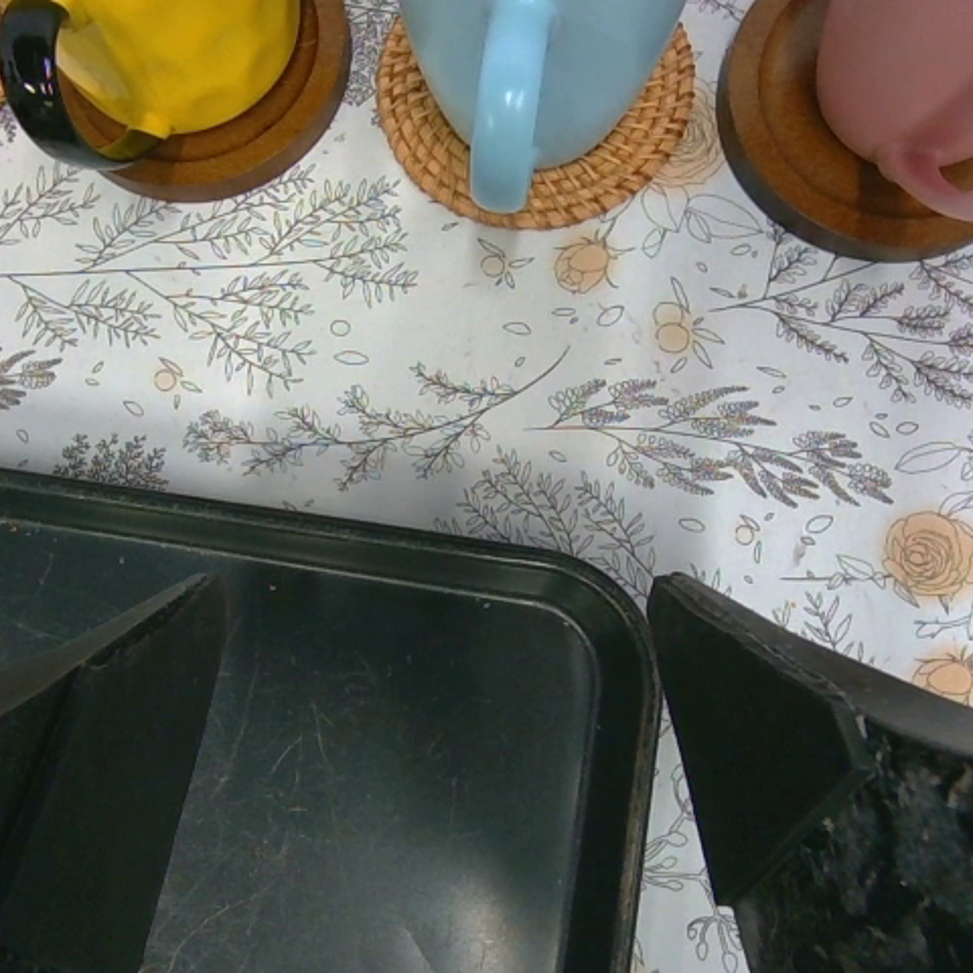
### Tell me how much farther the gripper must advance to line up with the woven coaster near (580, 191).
Roughly 16.3 centimetres ahead of the tips.

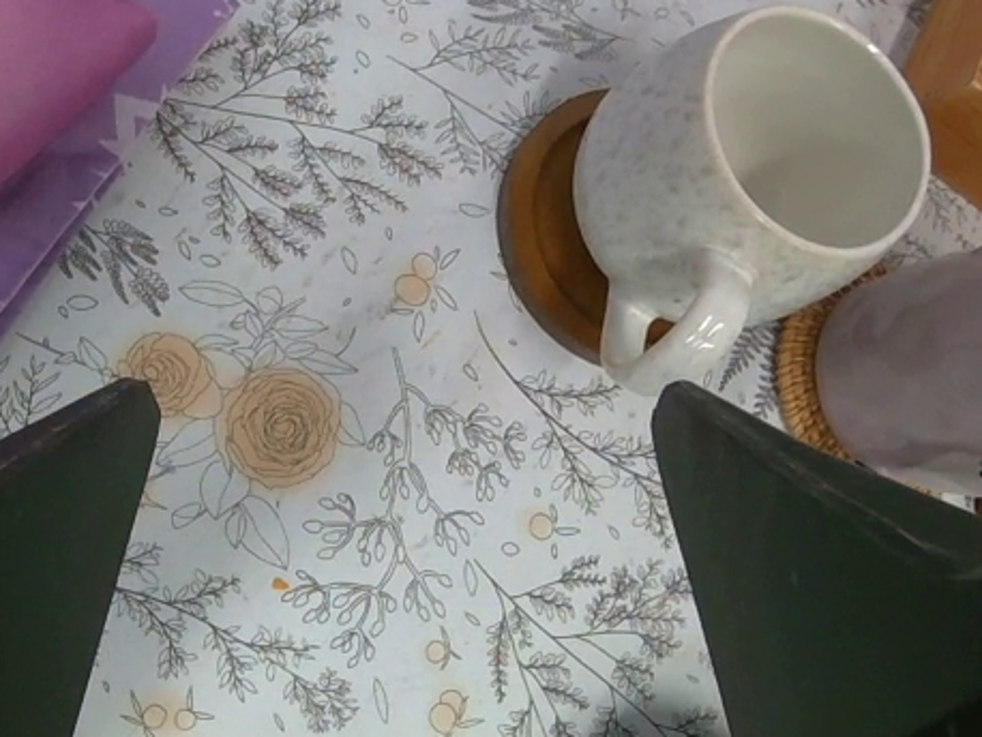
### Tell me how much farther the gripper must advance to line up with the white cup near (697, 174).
Roughly 9.0 centimetres ahead of the tips.

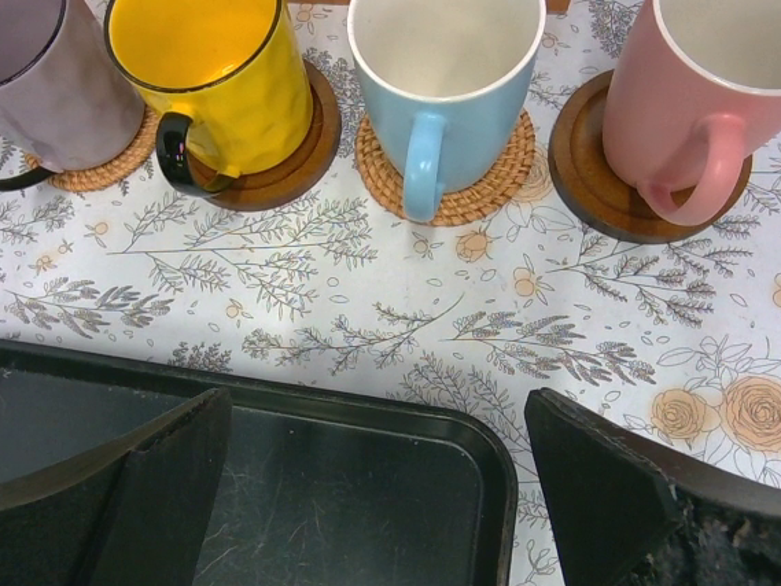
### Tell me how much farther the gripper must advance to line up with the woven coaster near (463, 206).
Roughly 17.6 centimetres ahead of the tips.

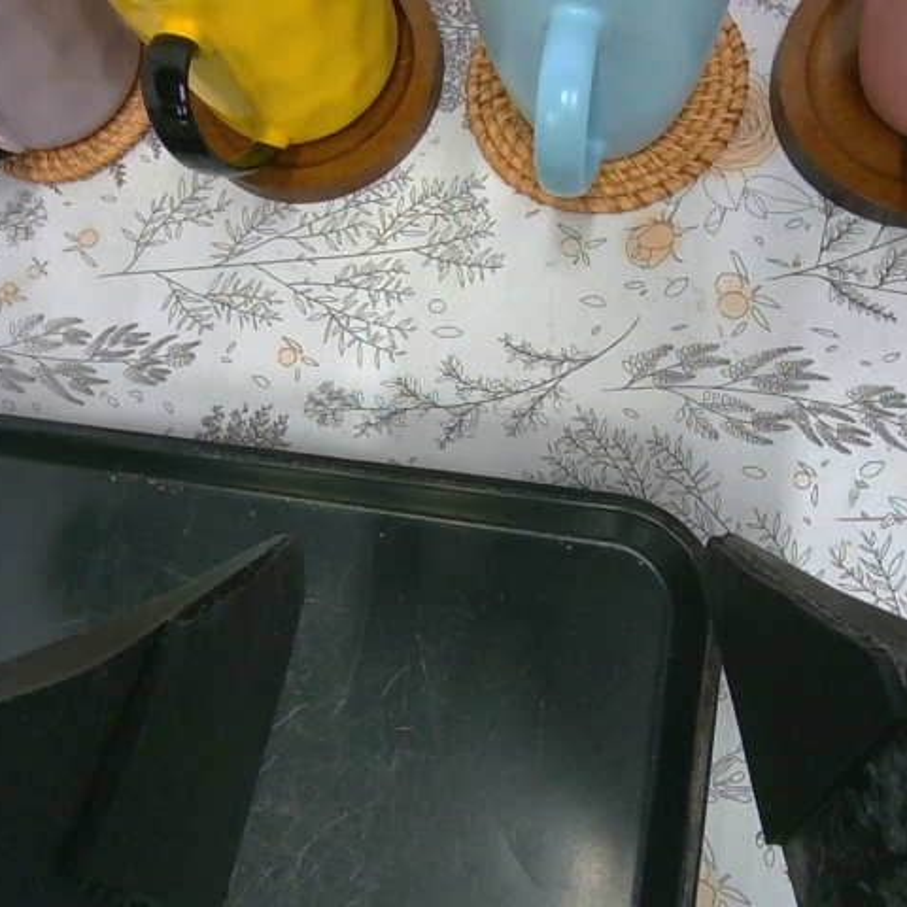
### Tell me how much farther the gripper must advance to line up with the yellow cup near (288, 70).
Roughly 17.4 centimetres ahead of the tips.

